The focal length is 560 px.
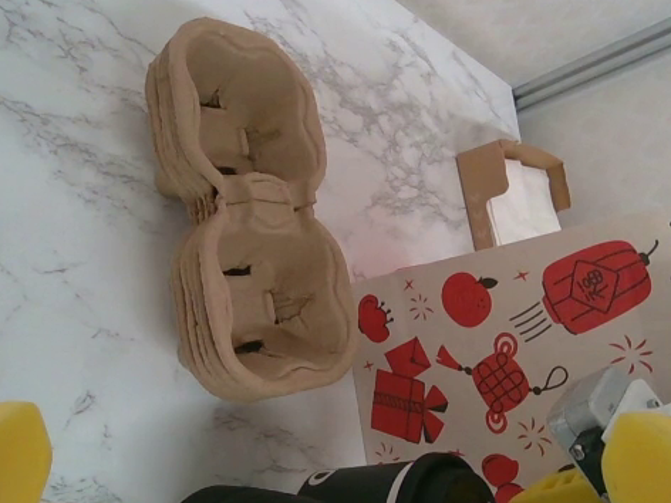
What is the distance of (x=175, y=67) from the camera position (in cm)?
29.1

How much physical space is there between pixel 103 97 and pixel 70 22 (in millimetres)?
48

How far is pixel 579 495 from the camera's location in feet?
0.941

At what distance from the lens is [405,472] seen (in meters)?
0.306

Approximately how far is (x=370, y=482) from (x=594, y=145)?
69.8 cm

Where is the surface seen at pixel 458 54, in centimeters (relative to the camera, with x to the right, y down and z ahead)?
(16.1, -25.8, 73.6)

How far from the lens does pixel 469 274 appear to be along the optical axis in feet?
1.242

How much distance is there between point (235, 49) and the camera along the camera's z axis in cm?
33.0

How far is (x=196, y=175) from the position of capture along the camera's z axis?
0.294m

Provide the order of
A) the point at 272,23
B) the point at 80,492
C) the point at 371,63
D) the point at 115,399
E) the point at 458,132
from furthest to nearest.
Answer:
1. the point at 458,132
2. the point at 371,63
3. the point at 272,23
4. the point at 115,399
5. the point at 80,492

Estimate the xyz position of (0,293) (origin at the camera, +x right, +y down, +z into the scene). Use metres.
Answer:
(-0.164, 0.021, 0.267)

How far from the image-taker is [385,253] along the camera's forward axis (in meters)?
0.512

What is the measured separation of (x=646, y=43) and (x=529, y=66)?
154mm

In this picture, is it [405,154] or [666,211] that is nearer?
[666,211]

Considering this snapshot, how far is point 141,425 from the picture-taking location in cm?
30.3

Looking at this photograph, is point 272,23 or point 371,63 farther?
point 371,63

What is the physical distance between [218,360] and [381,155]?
32.7 cm

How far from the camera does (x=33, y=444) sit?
0.089 metres

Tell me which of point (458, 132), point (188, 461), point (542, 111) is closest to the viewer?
point (188, 461)

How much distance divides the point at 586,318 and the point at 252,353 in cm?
19.5

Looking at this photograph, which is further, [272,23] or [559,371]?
[272,23]

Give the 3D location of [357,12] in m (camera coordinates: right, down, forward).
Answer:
(0.023, -0.246, 0.576)

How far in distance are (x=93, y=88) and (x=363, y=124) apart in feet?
0.875
